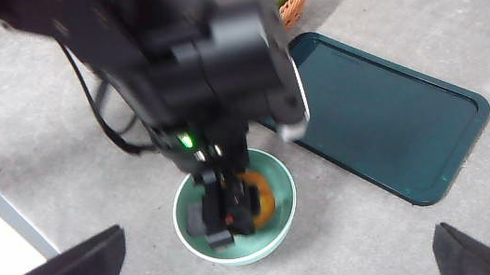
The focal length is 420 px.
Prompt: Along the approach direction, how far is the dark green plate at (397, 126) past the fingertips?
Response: I'd say 35.4 centimeters.

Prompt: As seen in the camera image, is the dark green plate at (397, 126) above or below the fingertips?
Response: In the camera image, the dark green plate at (397, 126) is above the fingertips.

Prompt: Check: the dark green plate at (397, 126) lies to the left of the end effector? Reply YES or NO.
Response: NO

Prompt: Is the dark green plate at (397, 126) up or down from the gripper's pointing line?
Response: It's down.

